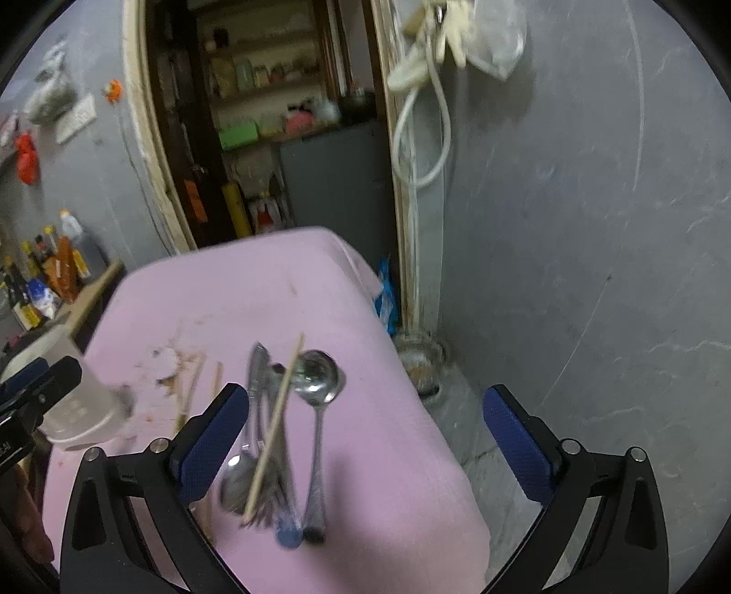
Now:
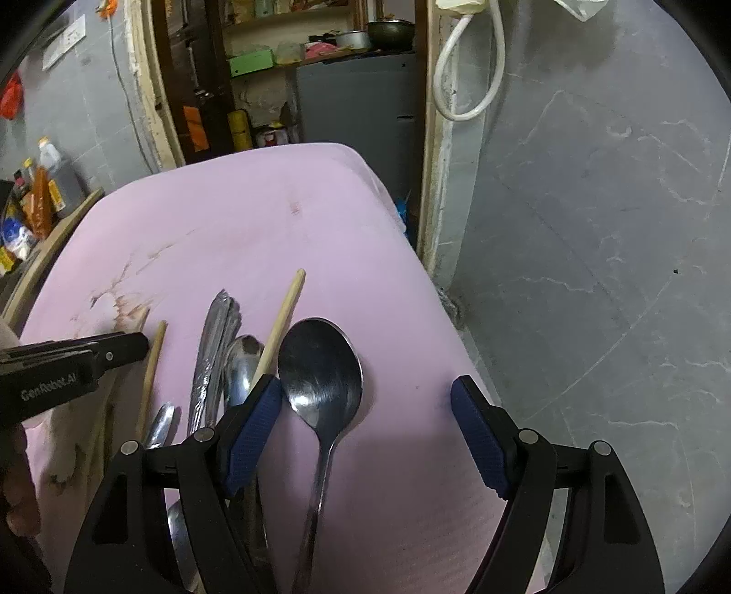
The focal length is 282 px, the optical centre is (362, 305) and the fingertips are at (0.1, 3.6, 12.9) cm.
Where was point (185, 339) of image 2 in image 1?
[233, 371]
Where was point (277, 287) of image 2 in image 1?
[288, 341]
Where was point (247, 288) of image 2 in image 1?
[271, 340]
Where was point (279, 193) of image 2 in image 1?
[279, 279]
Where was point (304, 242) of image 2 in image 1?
[302, 313]
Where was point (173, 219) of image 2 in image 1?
[206, 297]
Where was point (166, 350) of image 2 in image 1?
[221, 378]
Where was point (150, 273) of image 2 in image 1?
[199, 334]
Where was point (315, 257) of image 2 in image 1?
[311, 323]
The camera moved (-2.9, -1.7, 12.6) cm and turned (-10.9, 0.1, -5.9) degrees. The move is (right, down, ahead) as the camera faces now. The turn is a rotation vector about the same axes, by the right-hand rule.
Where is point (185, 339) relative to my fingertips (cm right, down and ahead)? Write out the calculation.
Match in image 1: (233, 371)
Lens distortion: too large to triangulate
Depth by eye ≈ 14.4 cm
Right of the camera ≈ -10.7 cm
Down from the camera ≈ 2.1 cm
From the fingertips = (right, down, depth) − fingertips = (-10.7, 2.1, 14.4) − (0.1, 3.6, 12.9) = (-10.8, -1.5, 1.5) cm
Is that point where the fingertips would close? no
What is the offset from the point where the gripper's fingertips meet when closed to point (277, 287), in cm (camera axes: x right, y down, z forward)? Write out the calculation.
Match in image 1: (288, 341)
Lens distortion: too large to triangulate
Depth by eye ≈ 16.3 cm
Right of the camera ≈ -5.1 cm
Down from the camera ≈ -1.1 cm
From the fingertips = (right, down, depth) − fingertips = (-5.1, -1.1, 16.3) − (0.1, 3.6, 12.9) = (-5.2, -4.7, 3.4) cm
Is that point where the fingertips would close? no
